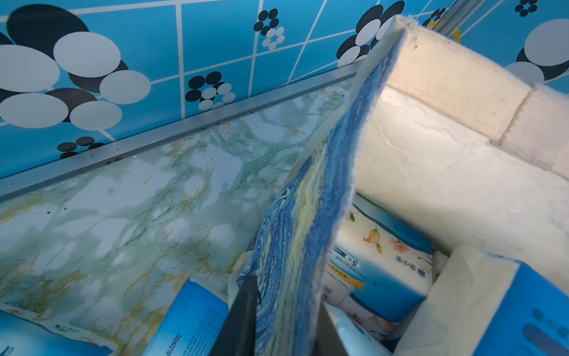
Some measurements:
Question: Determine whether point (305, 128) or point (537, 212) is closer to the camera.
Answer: point (537, 212)

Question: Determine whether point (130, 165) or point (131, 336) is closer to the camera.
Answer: point (131, 336)

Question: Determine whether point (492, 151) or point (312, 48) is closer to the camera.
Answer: point (492, 151)

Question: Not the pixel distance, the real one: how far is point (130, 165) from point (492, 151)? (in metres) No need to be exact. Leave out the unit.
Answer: 0.37

